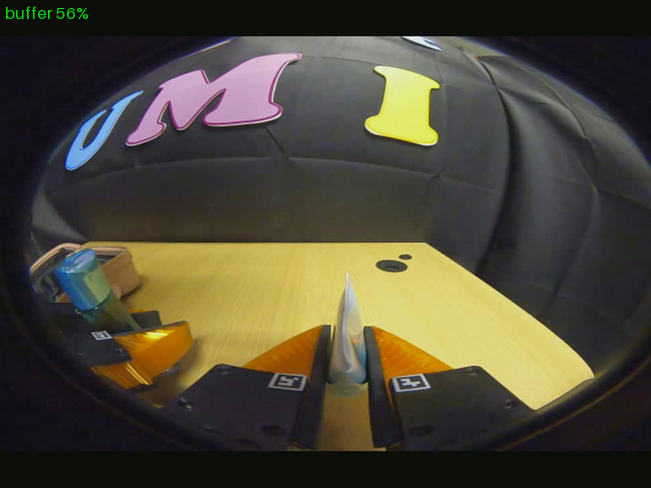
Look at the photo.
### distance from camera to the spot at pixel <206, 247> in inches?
17.2 in

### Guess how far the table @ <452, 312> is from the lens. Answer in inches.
9.6 in

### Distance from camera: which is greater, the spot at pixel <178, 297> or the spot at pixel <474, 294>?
The spot at pixel <474, 294>

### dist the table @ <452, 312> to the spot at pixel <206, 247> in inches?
19.6 in

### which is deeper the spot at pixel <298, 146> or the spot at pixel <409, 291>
The spot at pixel <298, 146>

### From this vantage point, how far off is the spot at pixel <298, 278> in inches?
13.0 in

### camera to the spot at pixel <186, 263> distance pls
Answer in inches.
13.7 in

